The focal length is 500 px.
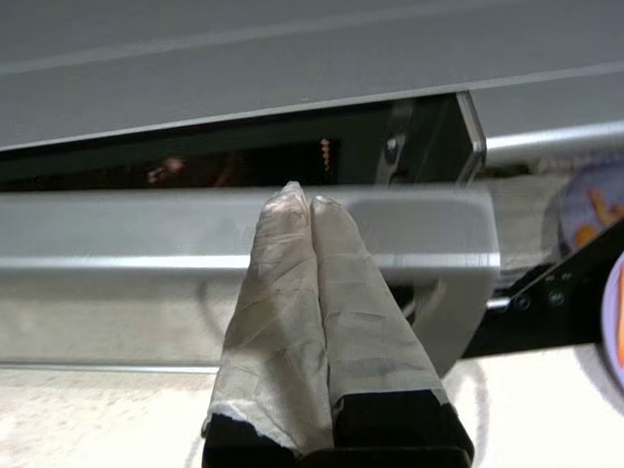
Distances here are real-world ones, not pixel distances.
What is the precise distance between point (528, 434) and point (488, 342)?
3.02 inches

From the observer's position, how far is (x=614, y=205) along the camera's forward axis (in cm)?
27.4

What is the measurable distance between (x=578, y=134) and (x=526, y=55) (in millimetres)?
45

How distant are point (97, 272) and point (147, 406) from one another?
271mm

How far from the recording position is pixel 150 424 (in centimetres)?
41.2

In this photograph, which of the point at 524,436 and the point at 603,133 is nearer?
the point at 603,133

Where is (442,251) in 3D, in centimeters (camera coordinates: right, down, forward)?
(4.7, 0.6, 18.6)

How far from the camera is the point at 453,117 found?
231 millimetres

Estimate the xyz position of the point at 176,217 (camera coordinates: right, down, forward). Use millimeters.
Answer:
(-55, -7, 194)

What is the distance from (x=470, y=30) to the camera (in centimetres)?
24.4

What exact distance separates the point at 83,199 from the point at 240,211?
0.217 feet

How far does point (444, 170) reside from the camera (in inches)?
9.39

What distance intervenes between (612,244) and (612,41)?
296mm

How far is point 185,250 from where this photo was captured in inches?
7.45

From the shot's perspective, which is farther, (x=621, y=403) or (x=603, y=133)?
(x=621, y=403)

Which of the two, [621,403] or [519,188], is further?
[621,403]

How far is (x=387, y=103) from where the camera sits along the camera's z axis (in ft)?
0.755

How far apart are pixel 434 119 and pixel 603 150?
72 mm

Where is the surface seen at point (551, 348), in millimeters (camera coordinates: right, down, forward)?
(203, 99, 447)

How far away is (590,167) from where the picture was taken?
238 mm

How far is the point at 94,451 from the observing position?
15.81 inches
